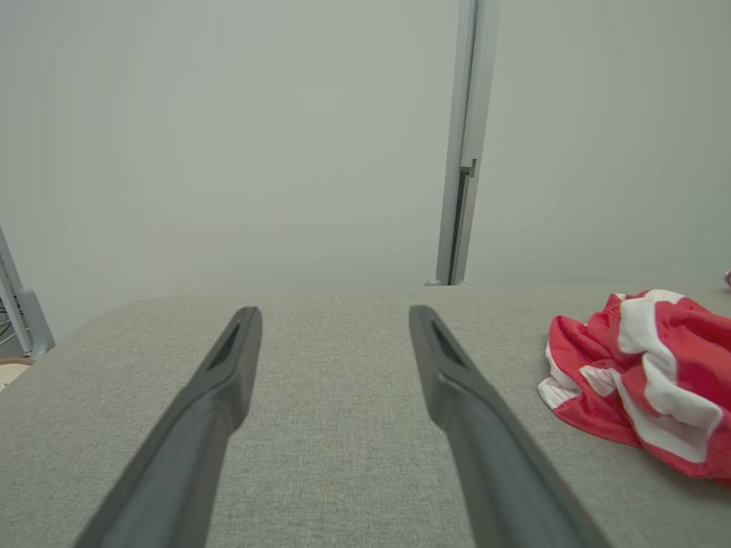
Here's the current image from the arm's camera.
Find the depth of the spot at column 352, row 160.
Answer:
Somewhere near 76.3cm.
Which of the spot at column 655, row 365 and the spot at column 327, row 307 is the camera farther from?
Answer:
the spot at column 327, row 307
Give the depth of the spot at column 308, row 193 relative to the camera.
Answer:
Looks like 78.1cm.
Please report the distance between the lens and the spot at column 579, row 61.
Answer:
Approximately 70.5cm.
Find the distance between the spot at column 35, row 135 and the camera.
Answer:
It's 69.7cm away.
